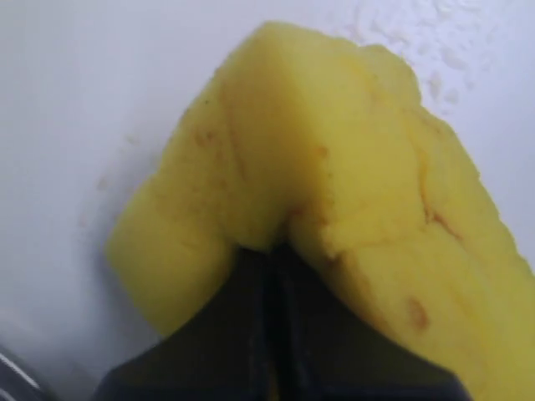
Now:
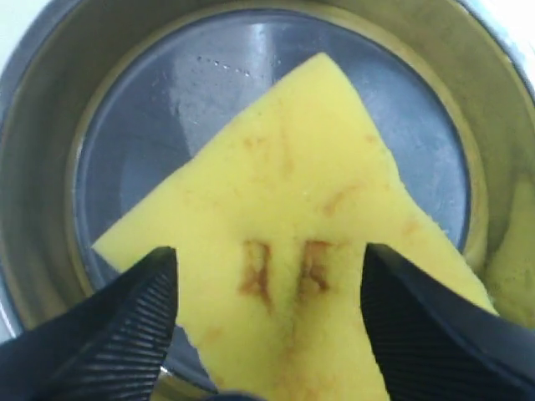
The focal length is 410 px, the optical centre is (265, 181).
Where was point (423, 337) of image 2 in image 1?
on the gripper
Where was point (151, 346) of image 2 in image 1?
on the gripper
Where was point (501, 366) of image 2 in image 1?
on the gripper
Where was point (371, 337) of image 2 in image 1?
on the gripper
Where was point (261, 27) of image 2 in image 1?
out of view
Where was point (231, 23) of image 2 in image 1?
out of view
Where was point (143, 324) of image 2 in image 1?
on the gripper
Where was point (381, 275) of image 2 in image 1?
on the gripper
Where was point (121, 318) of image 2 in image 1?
on the gripper
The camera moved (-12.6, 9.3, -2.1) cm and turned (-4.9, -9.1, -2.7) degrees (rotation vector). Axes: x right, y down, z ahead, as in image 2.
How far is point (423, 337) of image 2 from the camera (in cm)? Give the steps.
In image 1: it moves with the camera, so can't triangulate
Depth by eye ~ 8.1 cm
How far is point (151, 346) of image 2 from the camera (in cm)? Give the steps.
In image 1: it moves with the camera, so can't triangulate
Depth by eye ~ 9.7 cm
